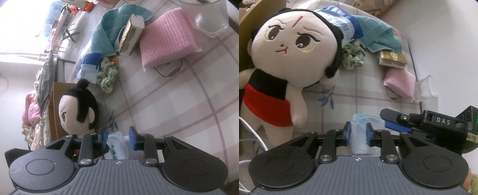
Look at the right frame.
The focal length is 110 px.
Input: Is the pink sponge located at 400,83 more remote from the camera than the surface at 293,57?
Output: Yes.
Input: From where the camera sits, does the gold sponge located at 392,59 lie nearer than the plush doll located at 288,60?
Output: No.
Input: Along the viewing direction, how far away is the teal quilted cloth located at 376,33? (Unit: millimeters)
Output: I'd say 256 mm.
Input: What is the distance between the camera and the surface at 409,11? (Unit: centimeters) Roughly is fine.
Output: I'd estimate 39 cm.
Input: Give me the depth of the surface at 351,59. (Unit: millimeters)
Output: Maybe 214 mm.
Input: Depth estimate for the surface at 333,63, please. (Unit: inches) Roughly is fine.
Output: Around 6 in.
